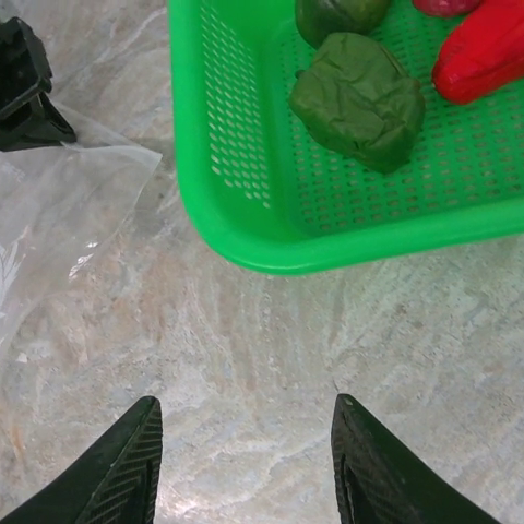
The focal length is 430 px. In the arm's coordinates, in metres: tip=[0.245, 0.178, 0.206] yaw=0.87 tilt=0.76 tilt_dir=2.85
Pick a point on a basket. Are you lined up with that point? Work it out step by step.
Basket: pixel (211, 164)
Going straight down, the gripper lands at: (352, 384)
Gap right in the image ≈ -0.062 m
Gap up in the image ≈ 0.124 m
Image right, in the arm's axes = (cos(yaw), sin(yaw)) = (cos(0.87), sin(0.87)) = (0.645, 0.764)
Image up, in the arm's axes = (-sin(yaw), cos(yaw)) = (-0.764, 0.645)
Move = gap right × image right + gap up × image up = -0.062 × (0.645, 0.764) + 0.124 × (-0.764, 0.645) = (-0.135, 0.033) m
Target = tip + move = (0.245, 0.178) + (-0.135, 0.033) = (0.110, 0.211) m
Distance to move = √((-0.135)² + 0.033²) = 0.139 m
Lined up (within 0.02 m)? 0.139 ≥ 0.02, so no
